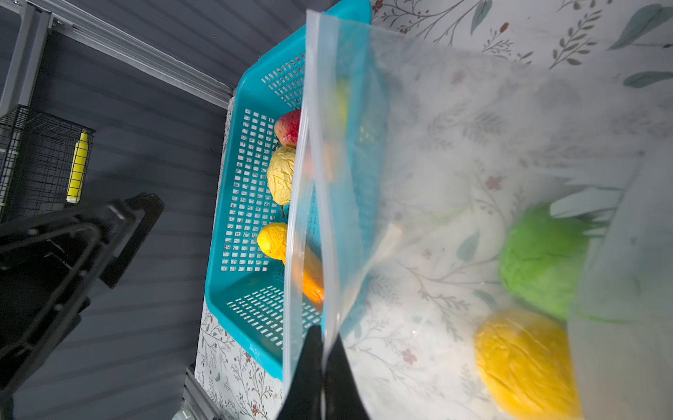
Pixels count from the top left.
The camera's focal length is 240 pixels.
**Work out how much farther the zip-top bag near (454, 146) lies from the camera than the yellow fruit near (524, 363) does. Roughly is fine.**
4 in

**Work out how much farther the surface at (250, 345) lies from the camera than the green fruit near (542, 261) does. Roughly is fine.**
4 in

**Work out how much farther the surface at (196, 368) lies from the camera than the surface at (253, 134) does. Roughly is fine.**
7 in

